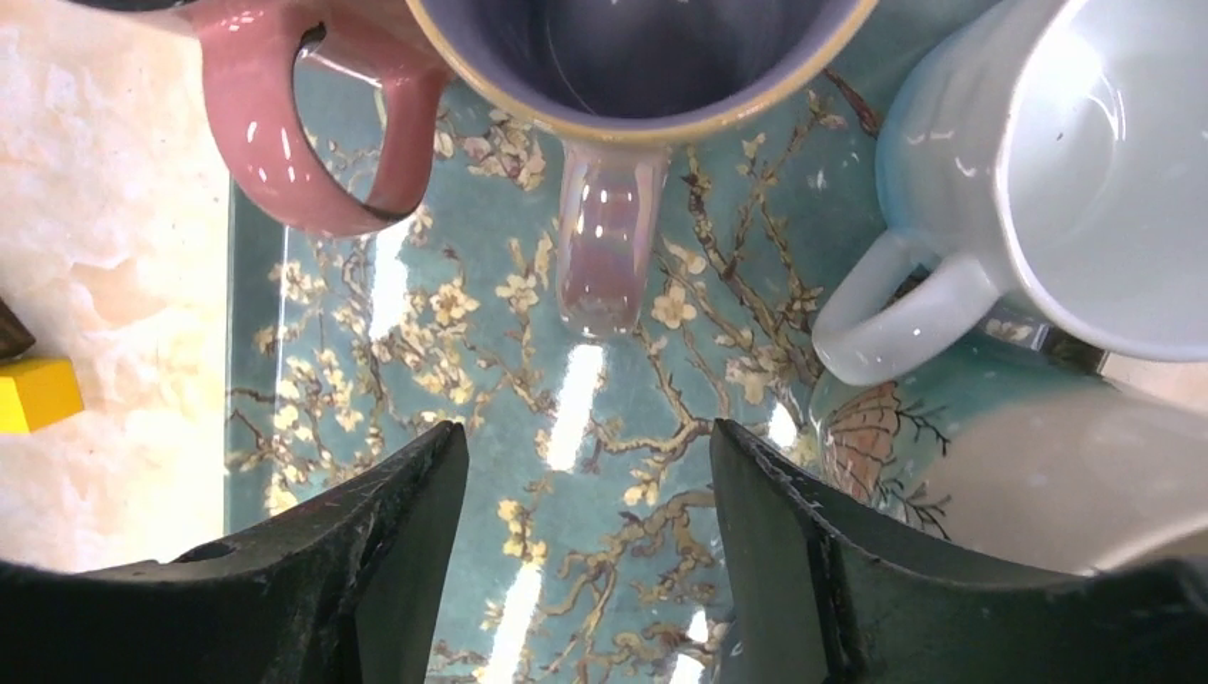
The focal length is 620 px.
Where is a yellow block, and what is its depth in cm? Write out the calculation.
Location: (39, 388)
Edges: (42, 359), (42, 426)
Size in pixels = 426 − 359 = 67 px
Real size ≈ 2.8 cm
Depth = focal length × real size ÷ size in pixels = 620 × 2.8 ÷ 67 = 25.9 cm
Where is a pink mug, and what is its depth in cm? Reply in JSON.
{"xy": [358, 34], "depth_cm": 13.3}
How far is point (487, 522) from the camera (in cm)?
26.1
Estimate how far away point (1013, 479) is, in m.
0.114
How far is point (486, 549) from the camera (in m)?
0.266
